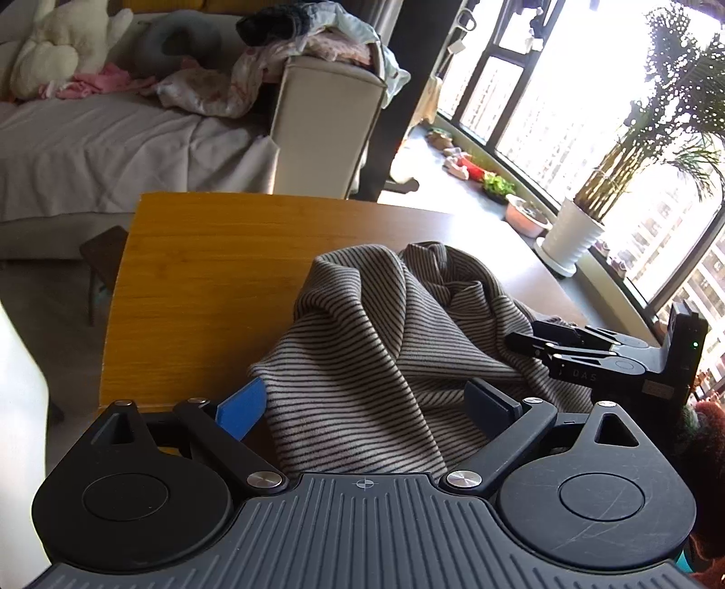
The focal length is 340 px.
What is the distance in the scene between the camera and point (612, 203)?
4.725 feet

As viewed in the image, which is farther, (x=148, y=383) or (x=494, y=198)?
(x=494, y=198)

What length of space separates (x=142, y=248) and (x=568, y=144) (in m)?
2.694

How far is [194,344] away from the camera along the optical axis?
222mm

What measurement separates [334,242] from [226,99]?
59.3 cm

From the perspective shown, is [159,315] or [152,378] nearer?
[152,378]

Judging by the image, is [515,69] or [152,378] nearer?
[152,378]

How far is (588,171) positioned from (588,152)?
147 mm

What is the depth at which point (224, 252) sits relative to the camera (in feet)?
0.970

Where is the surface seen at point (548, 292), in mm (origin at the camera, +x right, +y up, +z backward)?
(278, 12, -453)

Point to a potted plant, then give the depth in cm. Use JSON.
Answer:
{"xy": [576, 235], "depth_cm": 158.9}

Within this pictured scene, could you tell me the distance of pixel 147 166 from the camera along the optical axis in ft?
1.980

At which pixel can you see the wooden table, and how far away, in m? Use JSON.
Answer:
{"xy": [204, 253], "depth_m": 0.285}

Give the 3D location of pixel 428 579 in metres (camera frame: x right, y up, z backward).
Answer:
(0.010, -0.041, -0.036)

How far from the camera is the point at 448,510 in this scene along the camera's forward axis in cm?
5.1

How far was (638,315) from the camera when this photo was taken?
1.479 meters

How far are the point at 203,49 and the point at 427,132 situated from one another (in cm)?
284.1

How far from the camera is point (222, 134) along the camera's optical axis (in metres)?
0.657

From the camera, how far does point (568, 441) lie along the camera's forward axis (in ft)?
0.265
